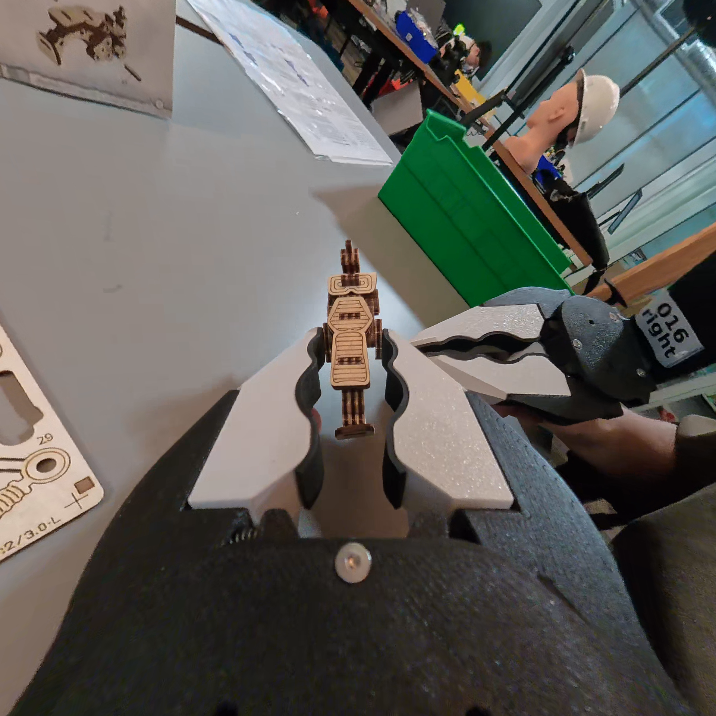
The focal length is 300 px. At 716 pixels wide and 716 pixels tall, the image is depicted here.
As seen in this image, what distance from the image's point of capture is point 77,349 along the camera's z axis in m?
0.122

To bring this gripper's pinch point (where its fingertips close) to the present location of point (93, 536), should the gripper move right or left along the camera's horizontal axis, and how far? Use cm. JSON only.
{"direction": "left", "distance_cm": 8.8}

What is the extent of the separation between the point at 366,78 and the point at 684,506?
131.58 inches

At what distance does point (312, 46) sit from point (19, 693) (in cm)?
80.1

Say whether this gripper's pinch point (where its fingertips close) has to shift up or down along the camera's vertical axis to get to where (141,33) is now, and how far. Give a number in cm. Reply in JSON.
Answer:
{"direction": "up", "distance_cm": 18.1}

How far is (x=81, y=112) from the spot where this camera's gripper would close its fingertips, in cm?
21.0

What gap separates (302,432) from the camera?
79 millimetres

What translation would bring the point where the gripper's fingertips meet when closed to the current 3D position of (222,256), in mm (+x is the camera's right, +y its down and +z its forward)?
(-86, -50, 38)

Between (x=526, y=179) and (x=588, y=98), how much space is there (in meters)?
0.331

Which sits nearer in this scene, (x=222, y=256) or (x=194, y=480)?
(x=194, y=480)

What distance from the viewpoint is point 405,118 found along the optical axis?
2.628 metres

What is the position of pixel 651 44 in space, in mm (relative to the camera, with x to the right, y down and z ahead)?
(4233, -4523, 4330)

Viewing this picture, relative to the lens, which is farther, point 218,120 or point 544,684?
point 218,120

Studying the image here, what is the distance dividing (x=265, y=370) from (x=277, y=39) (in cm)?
58.6

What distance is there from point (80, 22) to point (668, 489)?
555mm

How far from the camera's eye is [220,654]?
41mm

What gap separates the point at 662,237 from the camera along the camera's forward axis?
454.9cm

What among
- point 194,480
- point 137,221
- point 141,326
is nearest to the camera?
point 194,480

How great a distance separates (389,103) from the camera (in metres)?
2.682

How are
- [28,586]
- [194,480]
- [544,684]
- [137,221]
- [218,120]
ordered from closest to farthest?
1. [544,684]
2. [194,480]
3. [28,586]
4. [137,221]
5. [218,120]

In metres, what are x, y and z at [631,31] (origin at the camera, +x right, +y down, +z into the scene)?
(4.025, -4.805, 4.426)

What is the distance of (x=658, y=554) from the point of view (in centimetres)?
21.0

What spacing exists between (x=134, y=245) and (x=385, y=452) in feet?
0.602

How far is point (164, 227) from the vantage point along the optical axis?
17.4cm

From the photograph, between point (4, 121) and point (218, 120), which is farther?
point (218, 120)

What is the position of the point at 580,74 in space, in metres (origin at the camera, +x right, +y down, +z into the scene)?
(0.887, -1.128, 1.196)

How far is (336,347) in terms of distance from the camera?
0.394 feet
